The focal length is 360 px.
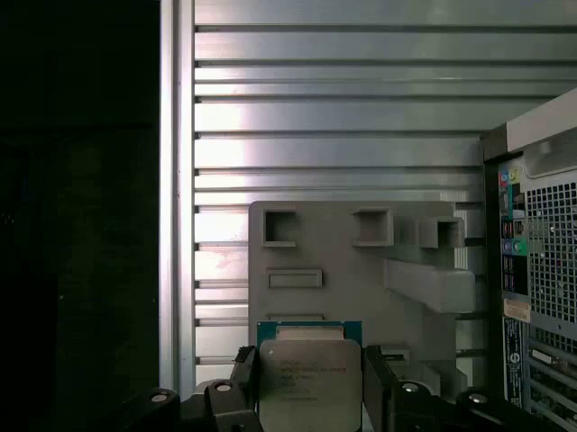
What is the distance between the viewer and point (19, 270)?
1.081 metres

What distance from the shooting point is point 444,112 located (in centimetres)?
28.9

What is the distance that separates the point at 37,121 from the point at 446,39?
1.227 metres

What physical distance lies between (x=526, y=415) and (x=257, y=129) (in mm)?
244

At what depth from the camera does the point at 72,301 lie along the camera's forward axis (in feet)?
3.544

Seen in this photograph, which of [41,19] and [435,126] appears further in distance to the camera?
[41,19]

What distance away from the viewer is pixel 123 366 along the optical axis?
3.508ft

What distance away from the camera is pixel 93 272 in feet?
3.550

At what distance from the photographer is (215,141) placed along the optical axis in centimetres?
28.5

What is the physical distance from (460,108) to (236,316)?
0.806 feet

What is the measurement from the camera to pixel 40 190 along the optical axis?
1091mm

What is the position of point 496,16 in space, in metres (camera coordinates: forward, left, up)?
(0.293, -0.173, 0.170)

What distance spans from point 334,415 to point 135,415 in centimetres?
8.1

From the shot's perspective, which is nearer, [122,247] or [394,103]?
[394,103]

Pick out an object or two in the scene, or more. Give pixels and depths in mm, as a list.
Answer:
- single cpu (309, 382): 143 mm

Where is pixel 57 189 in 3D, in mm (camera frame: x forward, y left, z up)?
(1092, 710, 97)

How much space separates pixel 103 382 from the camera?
42.20 inches
